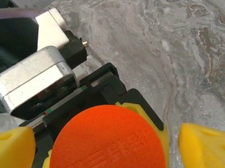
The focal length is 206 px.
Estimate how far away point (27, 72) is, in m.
0.11
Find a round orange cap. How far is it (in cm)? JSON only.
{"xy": [108, 146], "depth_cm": 8.5}
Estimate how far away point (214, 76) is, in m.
0.38
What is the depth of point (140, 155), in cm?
8.3
